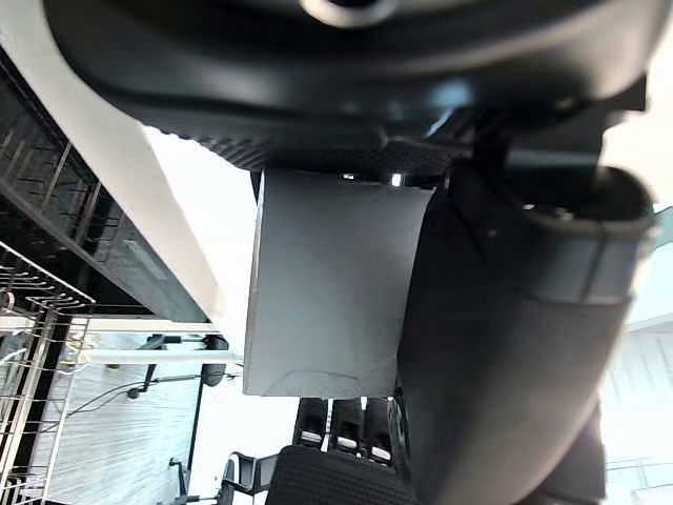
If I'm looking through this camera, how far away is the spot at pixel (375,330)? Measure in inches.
roughly 3.3 inches
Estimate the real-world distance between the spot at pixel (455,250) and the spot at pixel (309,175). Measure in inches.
roughly 1.8 inches
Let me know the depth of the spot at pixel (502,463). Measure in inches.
roughly 2.2 inches
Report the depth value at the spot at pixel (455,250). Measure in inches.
roughly 2.1 inches
